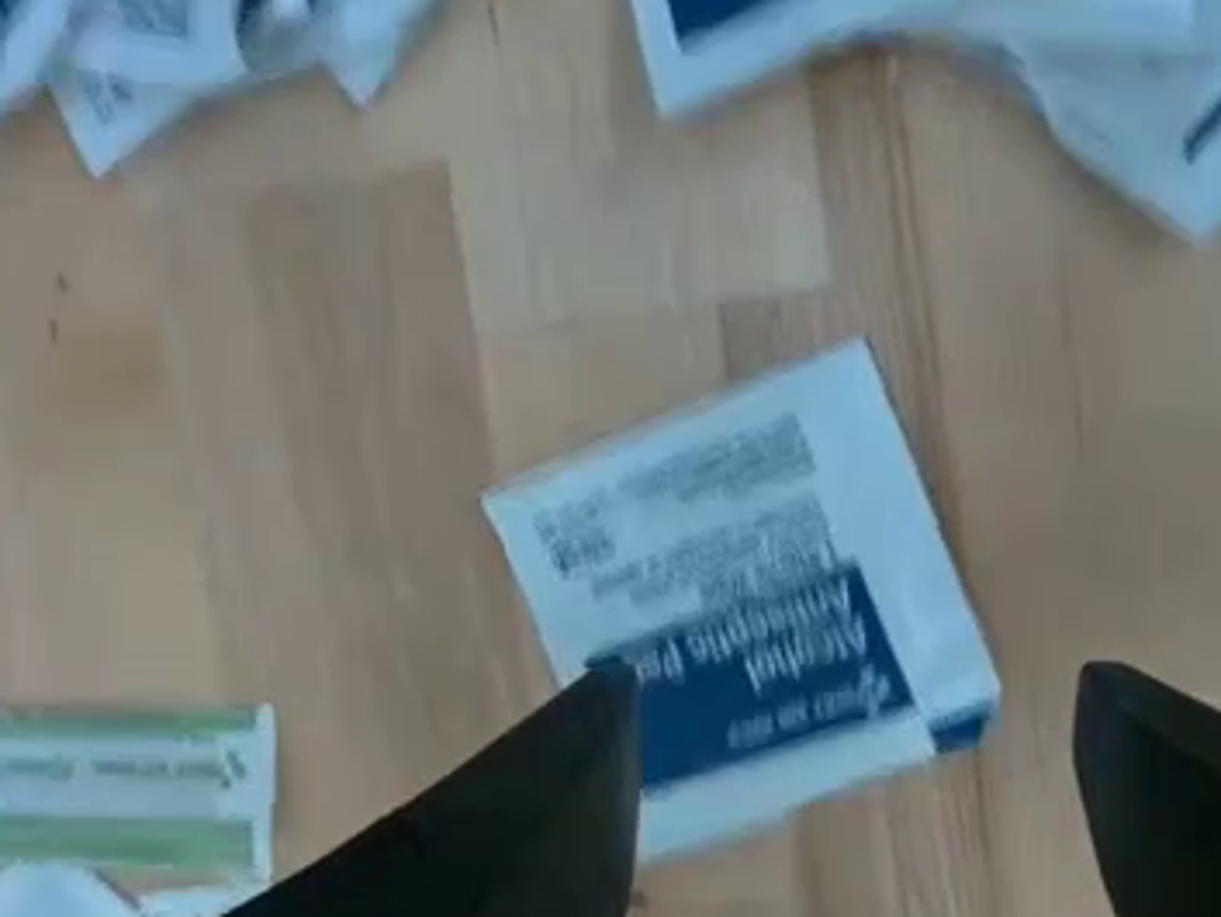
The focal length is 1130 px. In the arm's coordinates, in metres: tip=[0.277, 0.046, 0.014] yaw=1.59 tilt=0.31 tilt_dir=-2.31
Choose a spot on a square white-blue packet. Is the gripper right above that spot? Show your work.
Square white-blue packet: pixel (752, 593)
Going straight down, the gripper lands at: (909, 664)
Gap right in the image ≈ -0.019 m
Gap up in the image ≈ 0.007 m
Image right, in the arm's axes = (cos(yaw), sin(yaw)) = (cos(1.59), sin(1.59)) = (-0.019, 1.000)
Image up, in the arm's axes = (-sin(yaw), cos(yaw)) = (-1.000, -0.019)
Move = gap right · image right + gap up · image up = -0.019 · (-0.019, 1.000) + 0.007 · (-1.000, -0.019) = (-0.007, -0.019) m
New position = tip + move = (0.277, 0.046) + (-0.007, -0.019) = (0.270, 0.027) m
Length of the move = √((-0.007)² + (-0.019)²) = 0.02025 m
Lined up (within 0.02 m)? 0.02025 ≥ 0.02, so no
